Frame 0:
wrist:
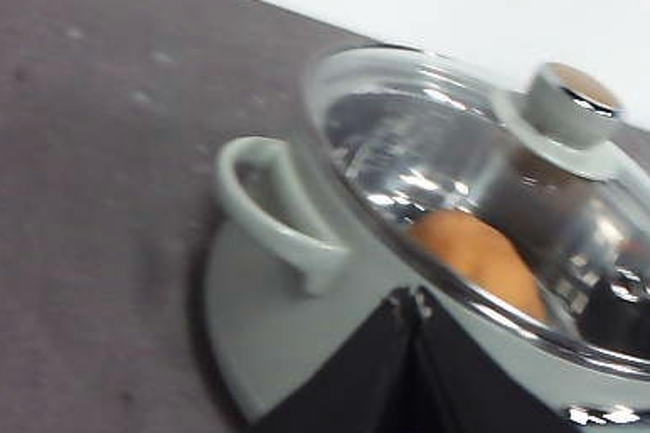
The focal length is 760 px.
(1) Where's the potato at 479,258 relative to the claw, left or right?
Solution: right
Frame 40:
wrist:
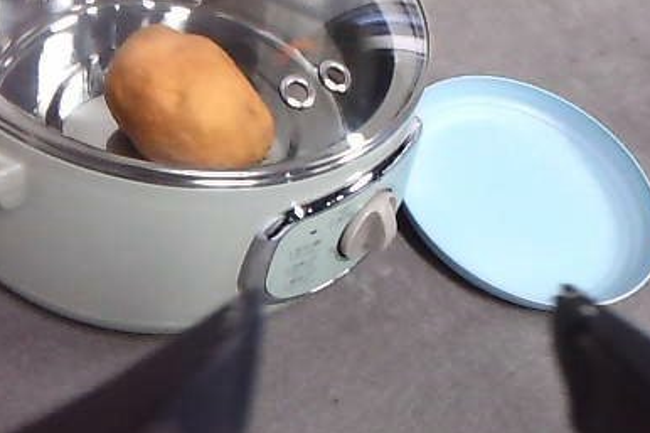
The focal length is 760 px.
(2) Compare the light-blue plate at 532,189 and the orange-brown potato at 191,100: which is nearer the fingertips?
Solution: the orange-brown potato
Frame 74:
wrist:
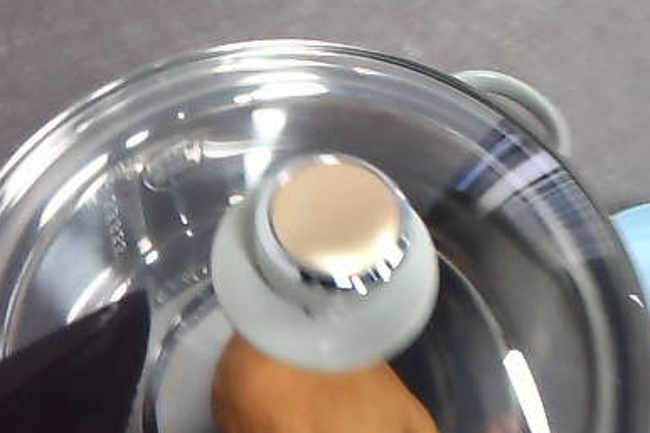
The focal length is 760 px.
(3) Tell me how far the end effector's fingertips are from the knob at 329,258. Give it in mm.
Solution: 90mm
